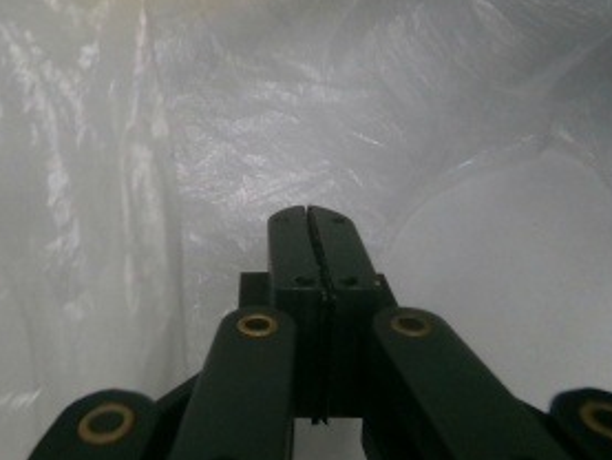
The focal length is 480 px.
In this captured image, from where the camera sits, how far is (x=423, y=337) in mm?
72

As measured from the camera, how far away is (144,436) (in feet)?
0.182

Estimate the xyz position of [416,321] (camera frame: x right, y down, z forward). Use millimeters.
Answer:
(17, 14, 76)

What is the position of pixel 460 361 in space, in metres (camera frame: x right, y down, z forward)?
(0.020, 0.017, 0.066)

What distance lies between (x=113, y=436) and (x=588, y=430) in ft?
0.184

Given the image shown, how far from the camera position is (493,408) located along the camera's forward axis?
0.192 ft

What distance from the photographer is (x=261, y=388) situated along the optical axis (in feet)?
0.196

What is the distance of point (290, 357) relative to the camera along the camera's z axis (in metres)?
0.066

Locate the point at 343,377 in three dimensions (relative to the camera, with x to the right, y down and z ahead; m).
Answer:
(0.006, 0.024, 0.081)

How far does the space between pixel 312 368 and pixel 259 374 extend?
0.066 ft

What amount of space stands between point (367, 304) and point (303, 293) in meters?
0.011

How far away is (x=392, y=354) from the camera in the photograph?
0.068m

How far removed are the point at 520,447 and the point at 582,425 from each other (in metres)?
0.013

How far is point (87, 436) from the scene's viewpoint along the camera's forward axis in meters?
0.055

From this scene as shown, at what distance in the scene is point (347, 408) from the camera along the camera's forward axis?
82 millimetres

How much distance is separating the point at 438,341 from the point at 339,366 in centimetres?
1.8

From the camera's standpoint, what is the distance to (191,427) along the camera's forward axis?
0.053m
